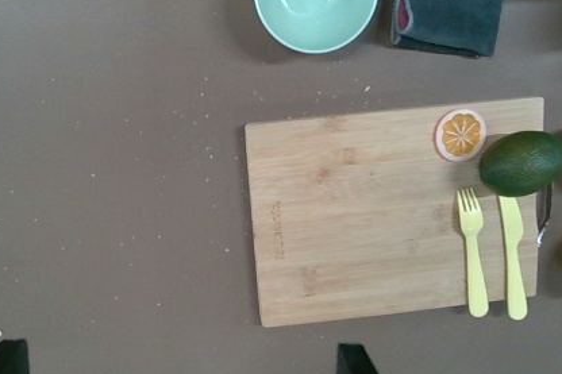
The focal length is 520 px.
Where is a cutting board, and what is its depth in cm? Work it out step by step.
Location: (358, 236)
Opposite edges: (392, 111), (410, 310)
Apparent span = sqrt((410 - 392)^2 + (310 - 111)^2) = 200 px
Actual span: about 23.7 cm
Distance from the camera = focal length * actual span / apparent span = 520 * 23.7 / 200 = 61.6 cm
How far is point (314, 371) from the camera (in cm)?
64.0
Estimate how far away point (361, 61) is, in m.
0.567
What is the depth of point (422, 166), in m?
0.578
